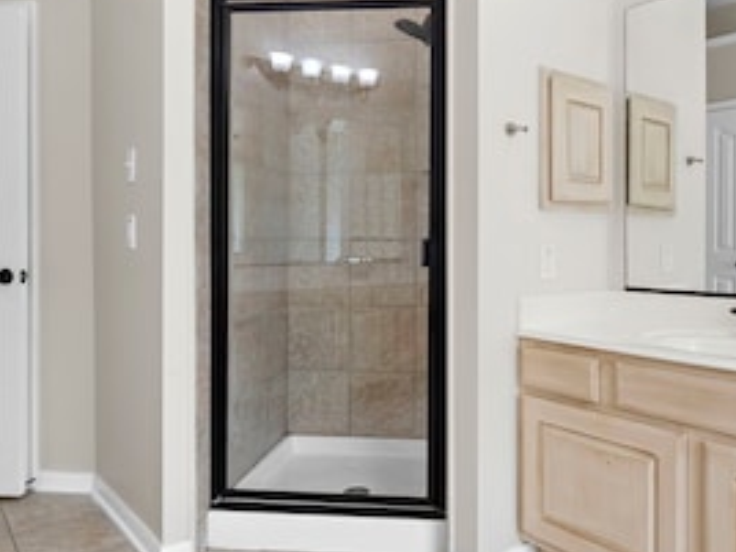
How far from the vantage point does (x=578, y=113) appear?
2215 millimetres

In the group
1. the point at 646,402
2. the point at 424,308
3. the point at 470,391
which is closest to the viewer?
the point at 646,402

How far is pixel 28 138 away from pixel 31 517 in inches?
60.6

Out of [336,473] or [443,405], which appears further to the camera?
[336,473]

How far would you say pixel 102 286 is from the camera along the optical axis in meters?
2.96

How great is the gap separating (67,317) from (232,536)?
4.10 ft

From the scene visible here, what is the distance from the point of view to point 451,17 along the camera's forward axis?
2.10 meters

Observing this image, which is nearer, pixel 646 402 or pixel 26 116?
pixel 646 402

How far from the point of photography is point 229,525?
2517 mm

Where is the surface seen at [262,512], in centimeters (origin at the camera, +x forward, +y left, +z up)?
(250, 35, -83)

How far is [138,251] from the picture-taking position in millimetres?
2588

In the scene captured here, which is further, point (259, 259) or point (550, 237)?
point (259, 259)

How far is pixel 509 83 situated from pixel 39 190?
6.90 feet

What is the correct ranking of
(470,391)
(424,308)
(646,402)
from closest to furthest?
(646,402) → (470,391) → (424,308)

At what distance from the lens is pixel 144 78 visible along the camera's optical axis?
2478 mm

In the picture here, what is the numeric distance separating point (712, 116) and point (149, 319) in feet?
6.82

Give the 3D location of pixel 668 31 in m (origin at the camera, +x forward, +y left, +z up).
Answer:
(2.19, -1.07, 0.87)

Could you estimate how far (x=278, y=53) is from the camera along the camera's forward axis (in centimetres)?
290

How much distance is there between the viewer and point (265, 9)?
2542 mm

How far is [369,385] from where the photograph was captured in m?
3.23

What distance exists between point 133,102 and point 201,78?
0.31m

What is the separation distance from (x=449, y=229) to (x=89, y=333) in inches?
69.0

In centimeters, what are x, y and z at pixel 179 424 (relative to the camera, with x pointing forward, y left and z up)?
(241, 61, -49)
